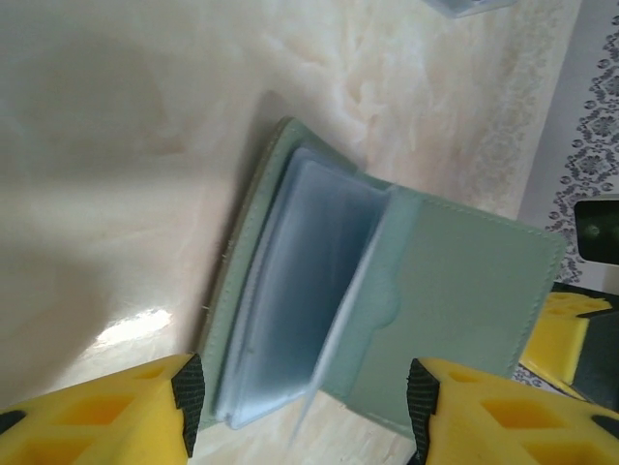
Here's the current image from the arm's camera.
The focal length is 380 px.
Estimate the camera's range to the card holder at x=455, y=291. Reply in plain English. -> The camera is separated from the card holder at x=455, y=291 by 14.2 cm.
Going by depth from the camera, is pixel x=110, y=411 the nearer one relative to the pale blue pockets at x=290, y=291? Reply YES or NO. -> YES
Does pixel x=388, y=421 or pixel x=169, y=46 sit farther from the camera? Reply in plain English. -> In terms of distance to the camera, between pixel x=388, y=421 and pixel x=169, y=46 the larger belongs to pixel x=388, y=421.
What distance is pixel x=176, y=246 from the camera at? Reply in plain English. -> By my estimate, pixel x=176, y=246 is 10.6 cm from the camera.
